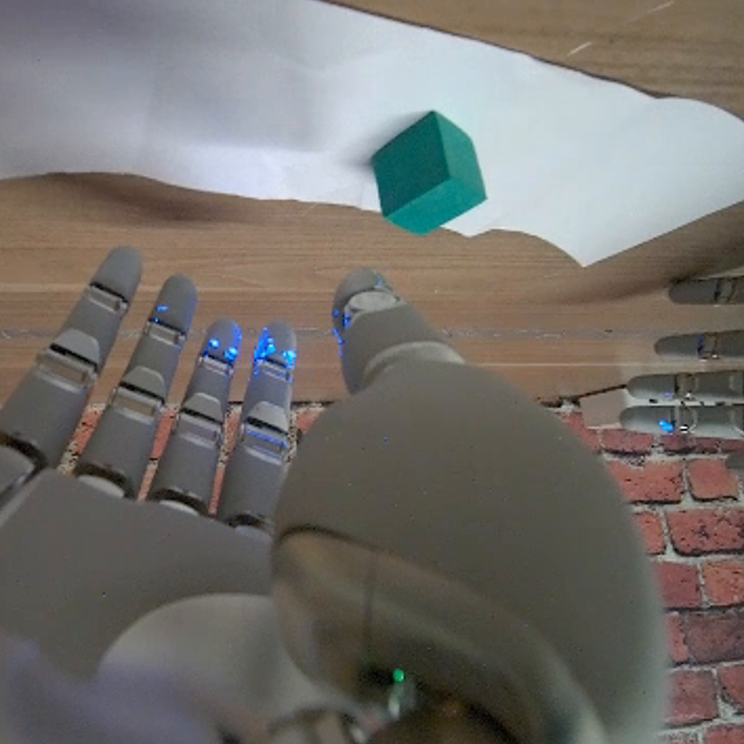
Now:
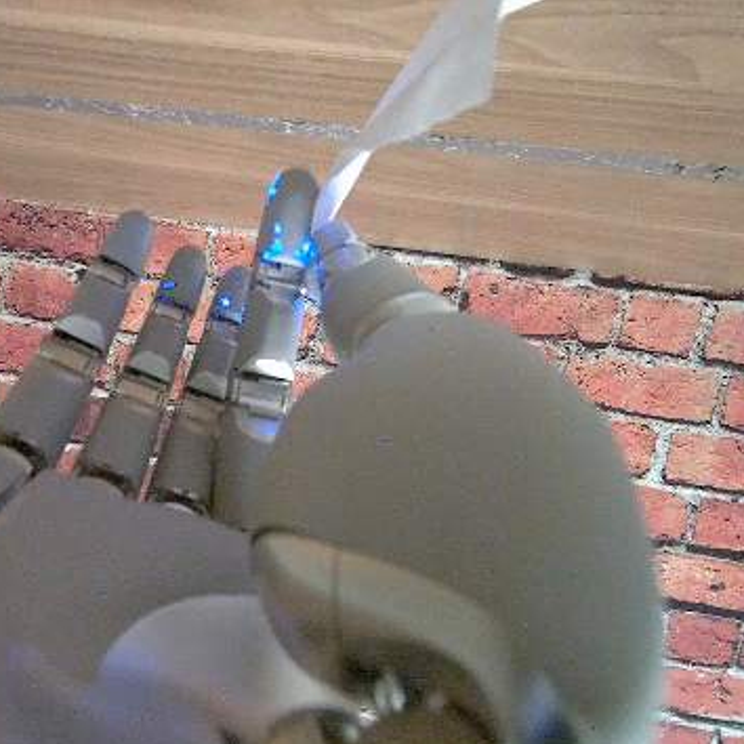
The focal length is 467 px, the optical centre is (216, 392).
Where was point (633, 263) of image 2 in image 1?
hidden
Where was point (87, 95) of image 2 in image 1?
out of view
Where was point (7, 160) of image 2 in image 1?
out of view
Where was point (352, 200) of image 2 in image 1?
hidden
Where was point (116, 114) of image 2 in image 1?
out of view
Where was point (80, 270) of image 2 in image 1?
out of view
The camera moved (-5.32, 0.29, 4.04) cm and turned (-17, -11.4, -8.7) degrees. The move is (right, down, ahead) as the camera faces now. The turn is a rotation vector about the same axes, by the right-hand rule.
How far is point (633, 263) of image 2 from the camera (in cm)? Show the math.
Same point in image 1: hidden, so can't triangulate
Depth by eye ~ 47.8 cm
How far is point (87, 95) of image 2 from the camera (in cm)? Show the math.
Same point in image 1: out of view, so can't triangulate
Depth by eye ~ 28.8 cm
